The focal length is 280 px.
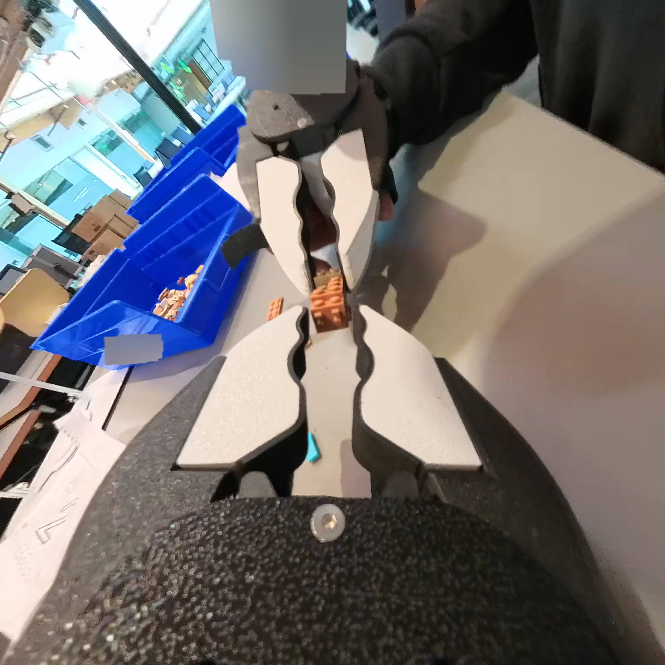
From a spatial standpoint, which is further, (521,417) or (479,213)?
(479,213)

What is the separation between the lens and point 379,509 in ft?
0.166

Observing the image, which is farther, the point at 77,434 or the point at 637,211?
the point at 77,434

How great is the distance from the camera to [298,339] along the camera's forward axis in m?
0.102

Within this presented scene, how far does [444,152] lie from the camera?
263mm

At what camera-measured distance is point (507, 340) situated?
0.476 feet

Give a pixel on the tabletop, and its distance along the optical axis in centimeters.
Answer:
(539, 287), 15.0 centimeters

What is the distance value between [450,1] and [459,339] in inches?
11.35

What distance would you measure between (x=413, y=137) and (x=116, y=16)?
6886 millimetres

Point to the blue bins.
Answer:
(169, 287)

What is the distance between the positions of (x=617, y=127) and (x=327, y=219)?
0.612 ft

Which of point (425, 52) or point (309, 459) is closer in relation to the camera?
point (309, 459)

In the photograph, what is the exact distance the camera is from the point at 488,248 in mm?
181

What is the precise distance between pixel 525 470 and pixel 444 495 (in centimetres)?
2.0

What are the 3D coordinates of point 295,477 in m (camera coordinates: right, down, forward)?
(-0.023, 0.090, 0.174)

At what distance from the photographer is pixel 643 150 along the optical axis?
15.8 centimetres

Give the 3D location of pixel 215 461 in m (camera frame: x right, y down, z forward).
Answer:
(-0.026, 0.029, 0.062)

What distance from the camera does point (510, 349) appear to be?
0.142 m

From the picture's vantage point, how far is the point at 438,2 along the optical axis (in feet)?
0.774
